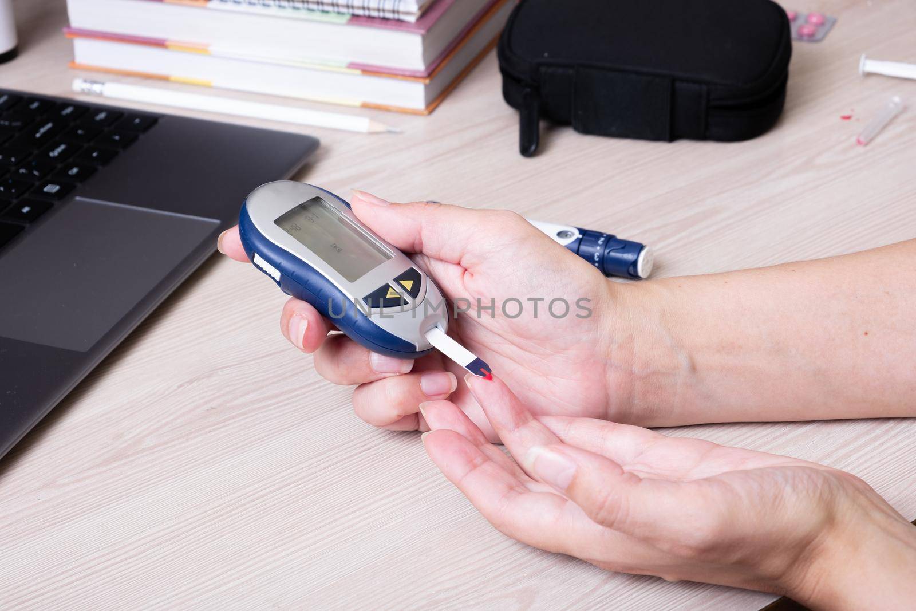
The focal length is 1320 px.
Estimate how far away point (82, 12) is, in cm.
77.4
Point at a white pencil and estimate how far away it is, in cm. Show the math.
Position in the image: (230, 106)
Edge pixels: (73, 84), (398, 131)
Apparent span = √((398 − 73)² + (131 − 84)²) = 328 px
True span ≈ 18.3 cm
Distance = focal length × true span / apparent span = 1320 × 18.3 / 328 = 73.6 cm
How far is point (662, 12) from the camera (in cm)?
70.3
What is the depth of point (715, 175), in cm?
67.4
